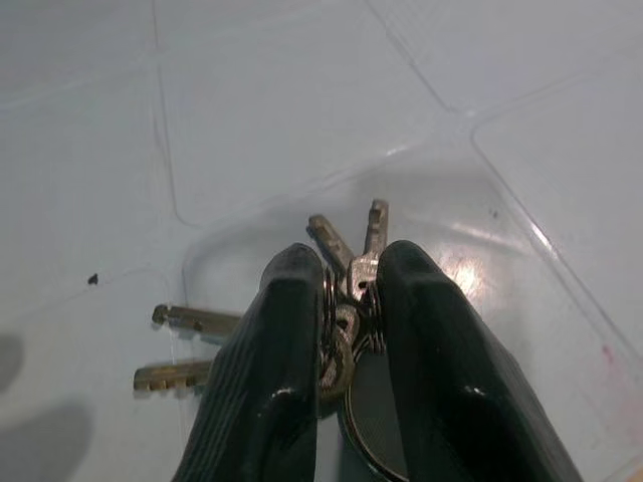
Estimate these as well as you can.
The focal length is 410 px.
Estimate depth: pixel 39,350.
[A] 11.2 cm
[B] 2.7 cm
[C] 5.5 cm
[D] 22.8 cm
[A]
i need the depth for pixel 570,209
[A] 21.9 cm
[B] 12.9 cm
[B]
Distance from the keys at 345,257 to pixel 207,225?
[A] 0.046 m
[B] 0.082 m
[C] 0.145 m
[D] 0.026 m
[A]
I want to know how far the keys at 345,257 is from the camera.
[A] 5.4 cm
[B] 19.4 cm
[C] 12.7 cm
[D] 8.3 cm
[C]
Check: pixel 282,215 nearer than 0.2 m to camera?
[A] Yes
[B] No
[A]
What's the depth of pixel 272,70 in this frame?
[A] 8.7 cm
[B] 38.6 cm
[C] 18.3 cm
[C]
